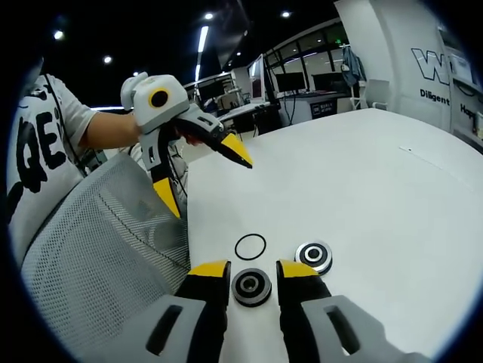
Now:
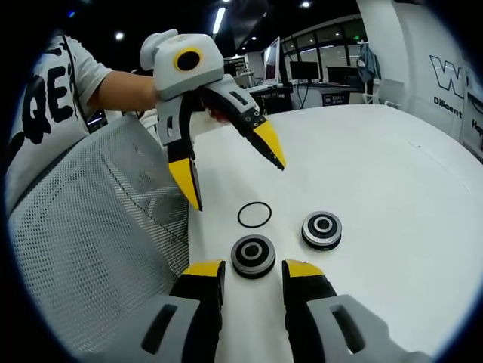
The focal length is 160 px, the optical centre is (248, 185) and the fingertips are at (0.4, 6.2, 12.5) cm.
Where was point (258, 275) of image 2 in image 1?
[257, 304]
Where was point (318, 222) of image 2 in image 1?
[308, 252]
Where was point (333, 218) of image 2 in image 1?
[323, 246]
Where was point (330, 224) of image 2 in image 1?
[320, 252]
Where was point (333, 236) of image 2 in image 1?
[325, 262]
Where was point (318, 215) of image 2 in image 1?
[308, 245]
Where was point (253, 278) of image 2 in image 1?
[253, 306]
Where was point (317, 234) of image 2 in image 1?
[308, 263]
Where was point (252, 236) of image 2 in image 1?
[249, 269]
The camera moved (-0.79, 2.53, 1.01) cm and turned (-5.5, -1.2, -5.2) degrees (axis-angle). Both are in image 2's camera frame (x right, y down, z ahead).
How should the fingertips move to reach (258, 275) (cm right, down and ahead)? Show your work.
In image 1: (257, 304)
Lens distortion: too large to triangulate
Depth by eye: about 13.1 cm
Right of the camera: about 1.0 cm
Down from the camera: about 8.3 cm
Offset = (right, down, depth) - fingertips = (1.0, 8.3, 13.1) - (0.4, 6.2, 12.5) = (0.6, 2.1, 0.6) cm
Between the fingers? no
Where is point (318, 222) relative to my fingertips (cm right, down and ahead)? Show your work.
In image 1: (308, 252)
Lens distortion: too large to triangulate
Depth by eye: about 15.0 cm
Right of the camera: about 7.1 cm
Down from the camera: about 3.8 cm
Offset = (right, down, depth) - fingertips = (7.1, 3.8, 15.0) - (0.4, 6.2, 12.5) = (6.7, -2.4, 2.5) cm
Between the fingers? no
